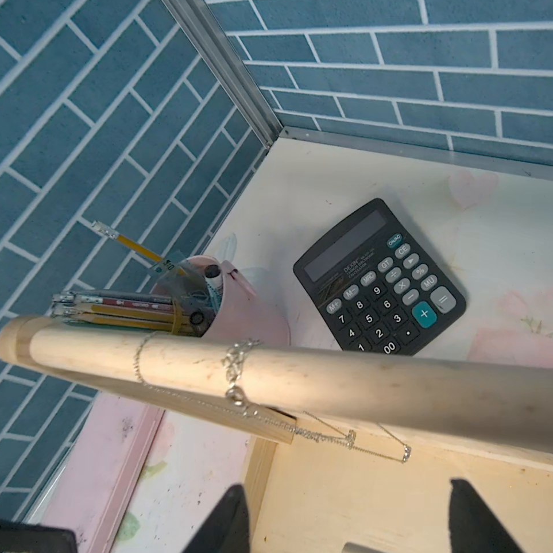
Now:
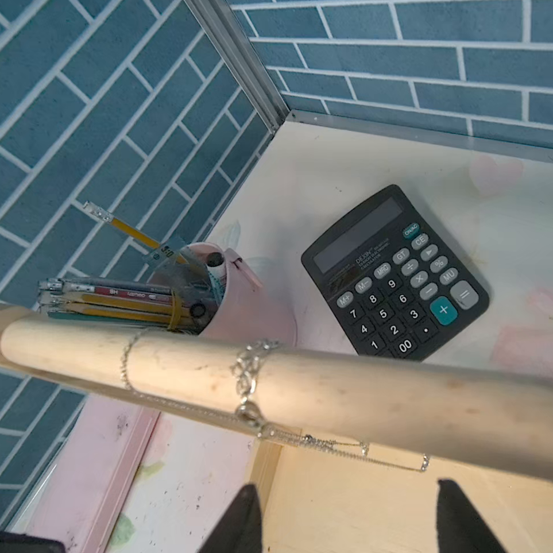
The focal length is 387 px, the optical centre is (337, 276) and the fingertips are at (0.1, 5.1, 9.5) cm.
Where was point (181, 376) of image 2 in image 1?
[183, 369]
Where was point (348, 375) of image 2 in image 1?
[310, 363]
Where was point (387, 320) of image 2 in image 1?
[373, 324]
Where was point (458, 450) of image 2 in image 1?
[387, 415]
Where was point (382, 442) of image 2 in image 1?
[337, 415]
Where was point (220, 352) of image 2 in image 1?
[214, 349]
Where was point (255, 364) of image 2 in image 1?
[241, 357]
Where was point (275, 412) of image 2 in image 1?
[256, 394]
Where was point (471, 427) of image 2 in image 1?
[394, 397]
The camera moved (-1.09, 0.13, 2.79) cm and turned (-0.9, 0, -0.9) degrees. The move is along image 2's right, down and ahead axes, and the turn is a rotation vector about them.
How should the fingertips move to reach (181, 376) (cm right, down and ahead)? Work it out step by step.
Same point in image 1: (183, 369)
Lens distortion: small, but non-square pixels can throw off triangulation
Depth: about 10.6 cm
Right of the camera = (x - centre x) * depth / focal length = (181 - 337) * 10.6 / 387 = -4.3 cm
Down from the camera = (y - centre y) * depth / focal length = (376 - 276) * 10.6 / 387 = 2.7 cm
From the fingertips = (right, down, depth) - fingertips = (-4.3, 2.7, 10.6) - (0.1, 5.1, 9.5) = (-4.4, -2.4, 1.1) cm
Is that point where the fingertips would close? no
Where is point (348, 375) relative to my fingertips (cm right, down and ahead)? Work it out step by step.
Same point in image 1: (310, 363)
Lens distortion: small
Without the rotation = (310, 363) rotated by (0.9, 0, 0.9) degrees = (309, 356)
Parallax in x = 309 - 348 = -39 px
Pixels from centre = 309 - 337 = -28 px
Depth = (focal length * move right - pixels from centre * move ahead) / parallax = (387 * (-1.09) - (-28) * 2.79) / (-39) = (-421.83 - (-78.12)) / (-39) = -343.71 / (-39) = 8.8 cm
Right of the camera: about 0.3 cm
Down from the camera: about 2.1 cm
From the fingertips = (right, down, depth) - fingertips = (0.3, 2.1, 8.8) - (0.1, 5.1, 9.5) = (0.2, -3.0, -0.7) cm
Is that point where the fingertips would close? no
